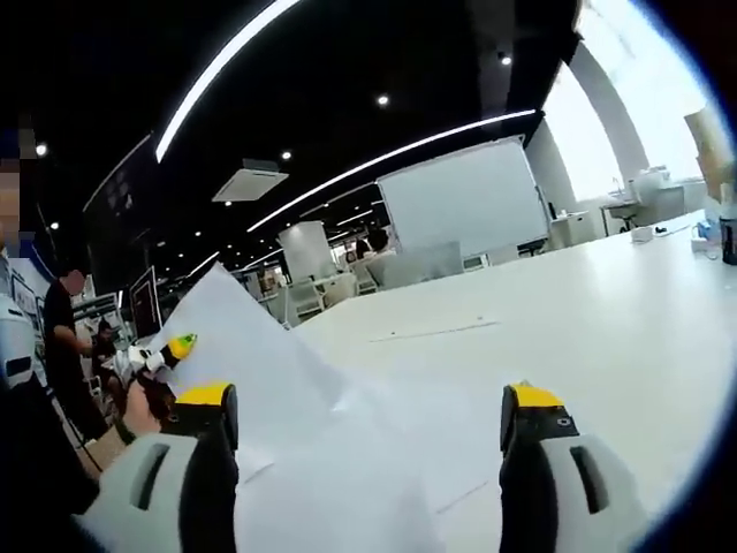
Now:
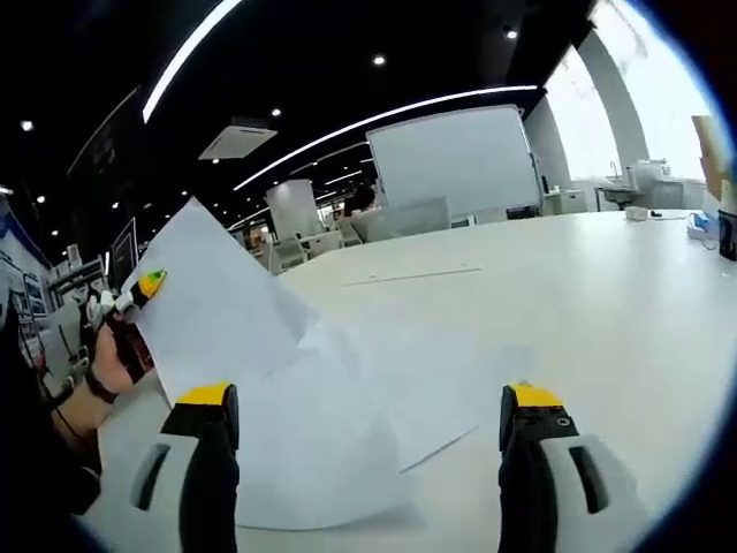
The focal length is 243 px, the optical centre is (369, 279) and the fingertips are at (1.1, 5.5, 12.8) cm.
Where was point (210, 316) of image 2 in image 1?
[244, 380]
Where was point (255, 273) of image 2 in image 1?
[282, 337]
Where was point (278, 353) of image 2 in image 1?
[311, 419]
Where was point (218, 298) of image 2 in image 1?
[252, 365]
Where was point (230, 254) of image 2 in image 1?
[257, 318]
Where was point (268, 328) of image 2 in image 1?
[303, 396]
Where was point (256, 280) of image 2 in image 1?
[284, 344]
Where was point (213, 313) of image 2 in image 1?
[247, 379]
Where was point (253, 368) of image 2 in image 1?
[289, 432]
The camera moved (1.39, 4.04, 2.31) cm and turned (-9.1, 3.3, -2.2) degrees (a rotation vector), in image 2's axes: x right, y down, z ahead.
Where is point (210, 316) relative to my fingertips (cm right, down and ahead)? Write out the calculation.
In image 1: (244, 380)
Lens distortion: too large to triangulate
Depth ≈ 25.0 cm
Right of the camera ≈ -19.6 cm
Down from the camera ≈ 4.5 cm
Offset = (right, down, depth) − fingertips = (-19.6, 4.5, 25.0) − (1.1, 5.5, 12.8) = (-20.7, -1.0, 12.2) cm
Would the fingertips close on that exact spot? no
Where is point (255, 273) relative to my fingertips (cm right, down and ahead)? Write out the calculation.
In image 1: (282, 337)
Lens distortion: too large to triangulate
Depth ≈ 28.2 cm
Right of the camera ≈ -14.4 cm
Down from the camera ≈ -0.8 cm
Offset = (right, down, depth) − fingertips = (-14.4, -0.8, 28.2) − (1.1, 5.5, 12.8) = (-15.5, -6.3, 15.4) cm
Would the fingertips close on that exact spot? no
